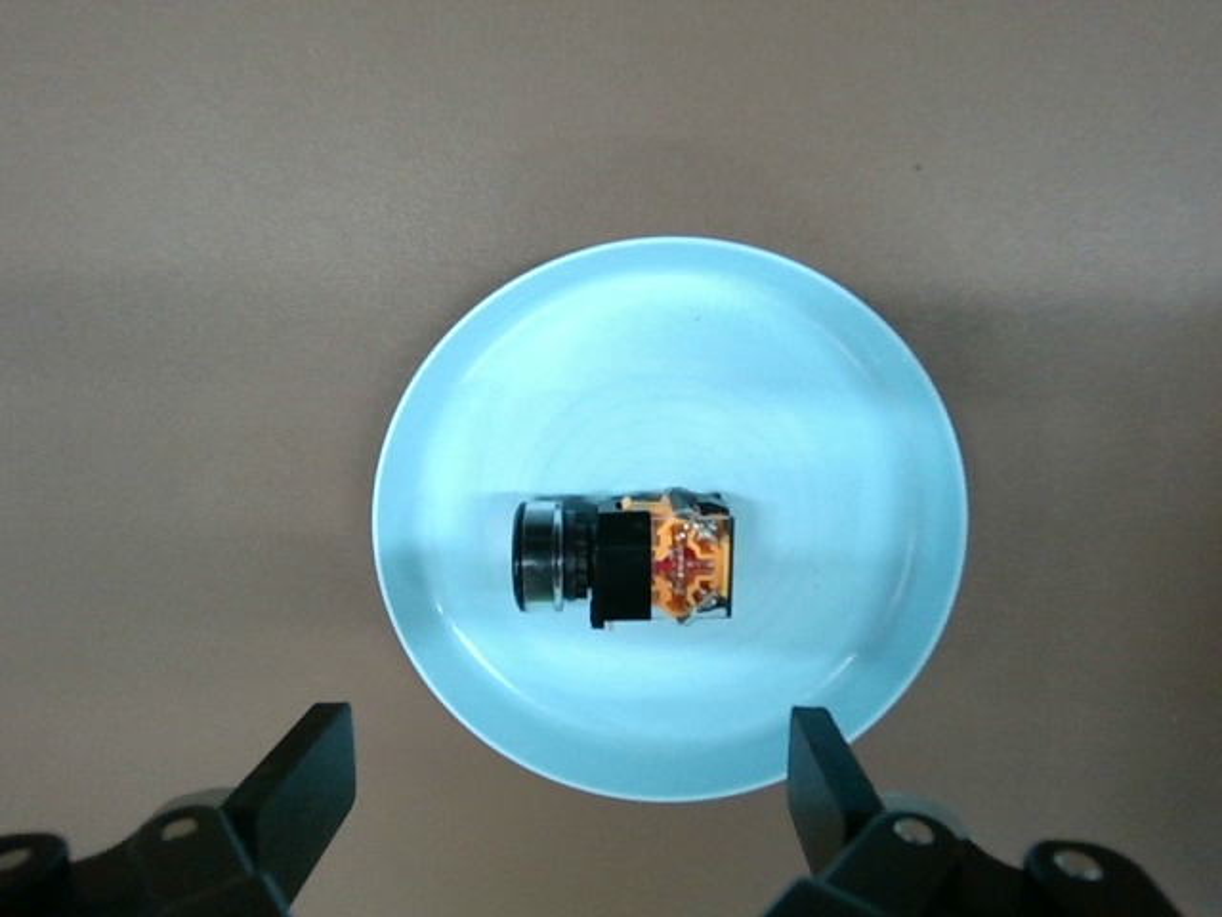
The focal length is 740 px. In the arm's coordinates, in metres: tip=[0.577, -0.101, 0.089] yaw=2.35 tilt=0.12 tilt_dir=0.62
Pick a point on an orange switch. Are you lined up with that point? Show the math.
Orange switch: pixel (627, 560)
Spot straight below the gripper: (587, 627)
Offset right in the picture ≈ 0.012 m
Offset up in the picture ≈ 0.022 m
Picture right, in the arm's axes = (cos(yaw), sin(yaw)) = (cos(2.35), sin(2.35)) = (-0.703, 0.711)
Picture up, in the arm's axes = (-sin(yaw), cos(yaw)) = (-0.711, -0.703)
Move = offset right · picture right + offset up · picture up = 0.012 · (-0.703, 0.711) + 0.022 · (-0.711, -0.703) = (-0.024, -0.007) m
New position = tip + move = (0.577, -0.101) + (-0.024, -0.007) = (0.553, -0.108) m
Distance to move = √((-0.024)² + (-0.007)²) = 0.025 m
Lined up (within 0.02 m)? 0.025 ≥ 0.02, so no
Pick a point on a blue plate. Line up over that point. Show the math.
Blue plate: pixel (841, 384)
Spot straight below the gripper: (587, 627)
Offset right in the picture ≈ 0.079 m
Offset up in the picture ≈ 0.071 m
Picture right, in the arm's axes = (cos(yaw), sin(yaw)) = (cos(2.35), sin(2.35)) = (-0.703, 0.711)
Picture up, in the arm's axes = (-sin(yaw), cos(yaw)) = (-0.711, -0.703)
Move = offset right · picture right + offset up · picture up = 0.079 · (-0.703, 0.711) + 0.071 · (-0.711, -0.703) = (-0.106, 0.006) m
New position = tip + move = (0.577, -0.101) + (-0.106, 0.006) = (0.471, -0.095) m
Distance to move = √((-0.106)² + 0.006²) = 0.106 m
Lined up already (within 0.02 m)? 0.106 ≥ 0.02, so no
